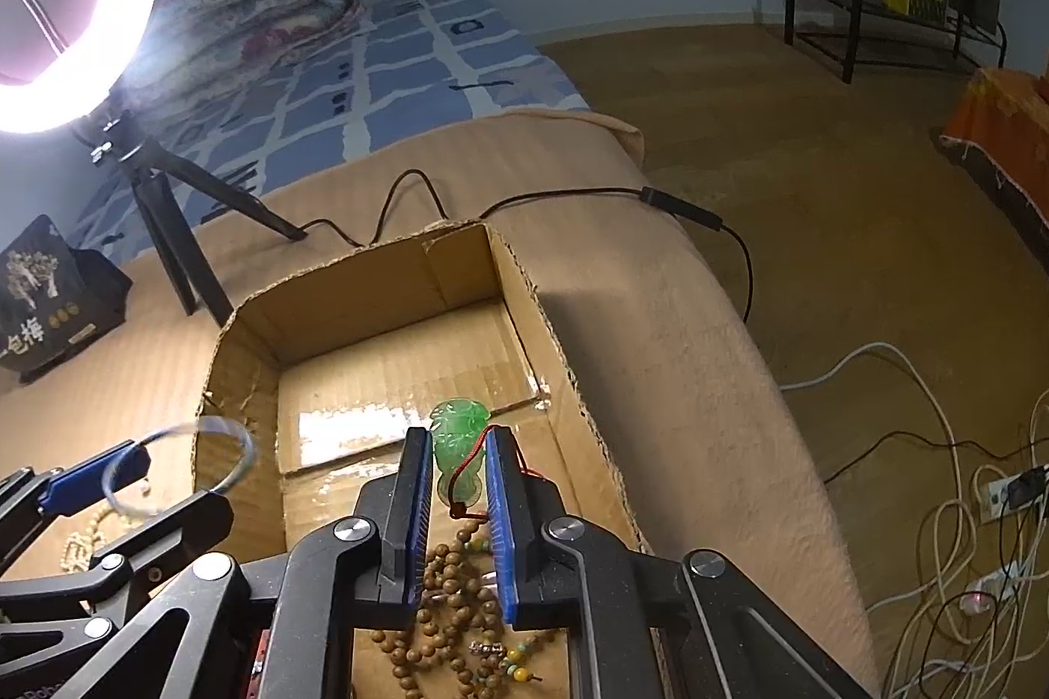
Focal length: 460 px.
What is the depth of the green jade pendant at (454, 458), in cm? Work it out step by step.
Real span ≈ 3.0 cm
Edge pixels: (450, 500), (462, 397)
Span in the image = √((462 − 450)² + (500 − 397)²) = 104 px
Depth = focal length × real span ÷ span in the image = 460 × 3.0 ÷ 104 = 13.3 cm
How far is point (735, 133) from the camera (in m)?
0.84
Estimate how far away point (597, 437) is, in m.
0.15
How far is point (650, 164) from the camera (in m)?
0.83
